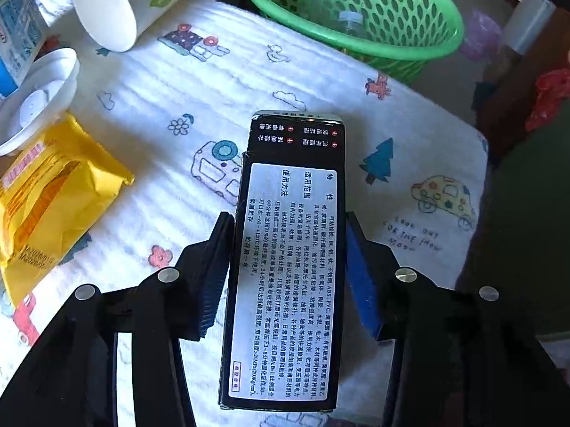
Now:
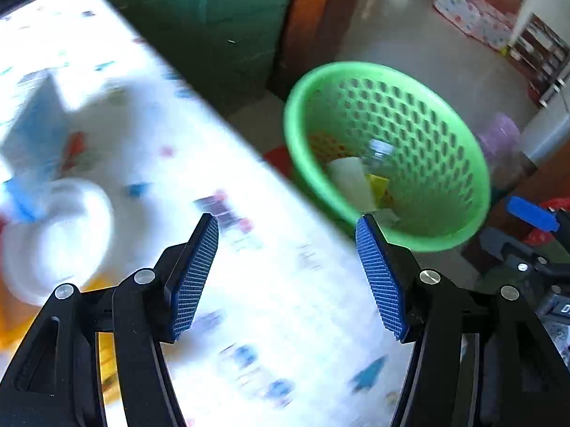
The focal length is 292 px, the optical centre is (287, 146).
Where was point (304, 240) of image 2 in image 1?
[269, 42]
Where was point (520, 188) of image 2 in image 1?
[508, 78]
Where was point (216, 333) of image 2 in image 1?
[186, 136]
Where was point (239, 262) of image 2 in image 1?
[206, 69]
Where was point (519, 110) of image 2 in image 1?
[497, 13]
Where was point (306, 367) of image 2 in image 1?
hidden
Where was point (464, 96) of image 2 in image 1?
hidden
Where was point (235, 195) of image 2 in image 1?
[198, 25]
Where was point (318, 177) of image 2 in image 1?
[283, 13]
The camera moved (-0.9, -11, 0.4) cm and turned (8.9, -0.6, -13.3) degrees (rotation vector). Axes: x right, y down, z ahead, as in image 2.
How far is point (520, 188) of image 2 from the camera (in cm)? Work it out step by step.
In image 1: (508, 78)
Lens distortion: too large to triangulate
Depth: about 94.6 cm
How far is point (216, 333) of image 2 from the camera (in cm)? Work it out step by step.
In image 1: (186, 136)
Lens distortion: too large to triangulate
Depth: about 14.9 cm
